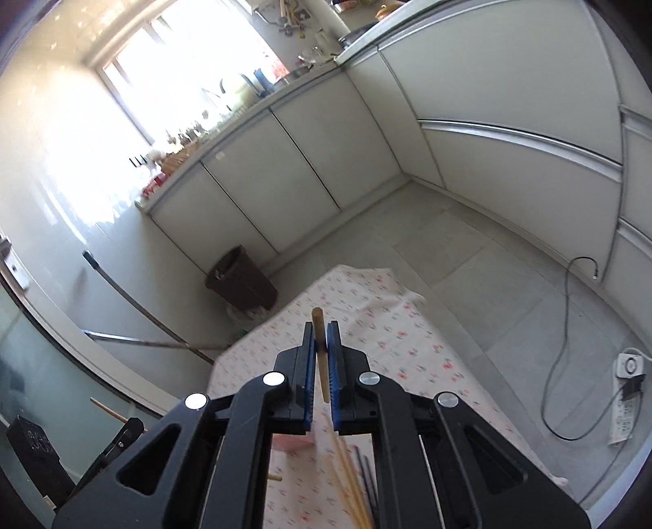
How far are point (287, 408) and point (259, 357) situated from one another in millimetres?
559

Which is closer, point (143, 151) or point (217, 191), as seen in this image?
point (217, 191)

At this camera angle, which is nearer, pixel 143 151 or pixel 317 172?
pixel 317 172

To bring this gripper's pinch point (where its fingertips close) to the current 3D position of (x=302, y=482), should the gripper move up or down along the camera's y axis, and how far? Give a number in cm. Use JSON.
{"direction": "down", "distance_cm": 31.7}

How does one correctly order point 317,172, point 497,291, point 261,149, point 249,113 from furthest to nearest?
point 317,172, point 261,149, point 249,113, point 497,291

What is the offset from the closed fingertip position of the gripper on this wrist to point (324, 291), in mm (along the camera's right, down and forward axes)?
(5, 19, 489)

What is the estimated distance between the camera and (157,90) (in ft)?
3.83

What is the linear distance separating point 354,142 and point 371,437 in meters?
1.19

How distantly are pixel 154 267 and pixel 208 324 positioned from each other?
1.198 feet

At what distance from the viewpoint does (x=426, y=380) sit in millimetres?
336

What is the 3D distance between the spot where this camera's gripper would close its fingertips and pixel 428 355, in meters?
0.31

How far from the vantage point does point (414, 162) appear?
102.8 cm

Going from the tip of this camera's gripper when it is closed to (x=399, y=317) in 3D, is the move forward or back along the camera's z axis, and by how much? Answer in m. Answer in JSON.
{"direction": "forward", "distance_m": 0.324}

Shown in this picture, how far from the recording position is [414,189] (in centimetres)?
121.9

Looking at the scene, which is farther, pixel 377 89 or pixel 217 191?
pixel 217 191

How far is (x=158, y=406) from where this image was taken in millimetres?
477

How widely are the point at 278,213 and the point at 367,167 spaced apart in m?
0.51

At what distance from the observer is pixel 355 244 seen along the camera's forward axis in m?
1.18

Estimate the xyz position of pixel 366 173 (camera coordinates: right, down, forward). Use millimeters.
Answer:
(232, -490, 1214)

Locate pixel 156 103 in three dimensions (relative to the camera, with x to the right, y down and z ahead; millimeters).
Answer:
(-1200, -1203, 1221)

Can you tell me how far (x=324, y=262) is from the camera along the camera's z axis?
1218 mm

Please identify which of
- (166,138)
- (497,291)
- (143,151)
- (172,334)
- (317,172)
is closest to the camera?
(497,291)

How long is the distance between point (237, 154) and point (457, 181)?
94.2cm

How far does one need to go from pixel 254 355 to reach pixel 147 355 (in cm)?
42.7

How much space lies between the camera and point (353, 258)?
1.12m

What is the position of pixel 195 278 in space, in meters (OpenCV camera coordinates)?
(-0.655, 0.046, 1.189)

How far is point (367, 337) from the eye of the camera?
1.508 ft
